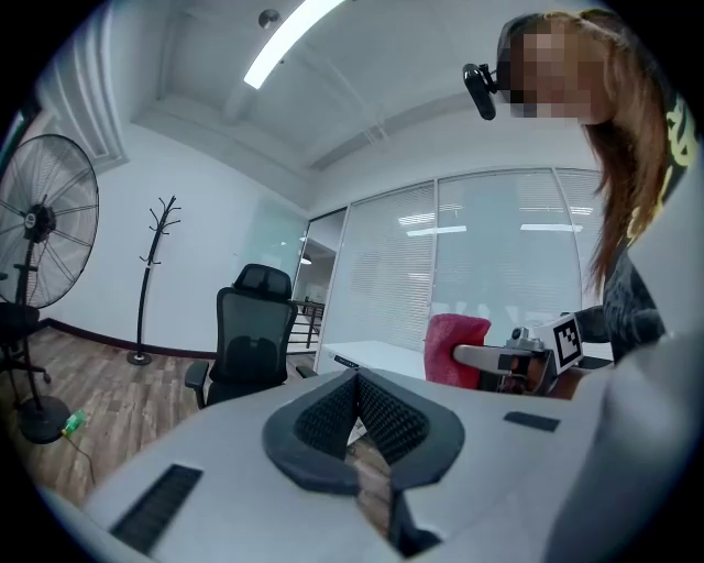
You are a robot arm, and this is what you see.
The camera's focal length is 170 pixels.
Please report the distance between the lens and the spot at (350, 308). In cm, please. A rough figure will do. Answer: 167 centimeters
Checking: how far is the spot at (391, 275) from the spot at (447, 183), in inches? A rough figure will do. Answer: 41 inches
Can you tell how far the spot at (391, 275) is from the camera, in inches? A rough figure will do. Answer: 58 inches
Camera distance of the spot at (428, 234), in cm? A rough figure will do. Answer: 134 centimeters
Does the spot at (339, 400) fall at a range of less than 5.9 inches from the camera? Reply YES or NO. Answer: YES
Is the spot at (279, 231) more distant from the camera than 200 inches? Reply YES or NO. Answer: NO
